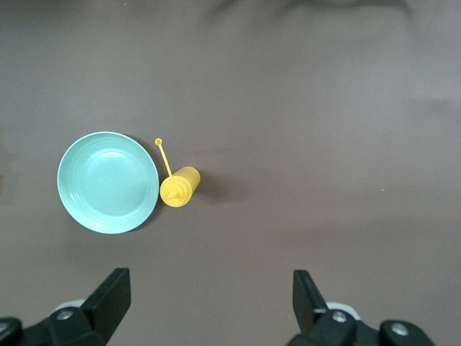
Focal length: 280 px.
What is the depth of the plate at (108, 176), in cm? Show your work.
True span ≈ 19.7 cm
Edge pixels: (108, 132), (108, 233)
Apparent span = 233 - 132 = 101 px
Depth = focal length × true span / apparent span = 280 × 19.7 / 101 = 54.6 cm
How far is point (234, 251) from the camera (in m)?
0.572
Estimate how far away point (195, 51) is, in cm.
52.7
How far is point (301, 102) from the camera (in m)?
0.535
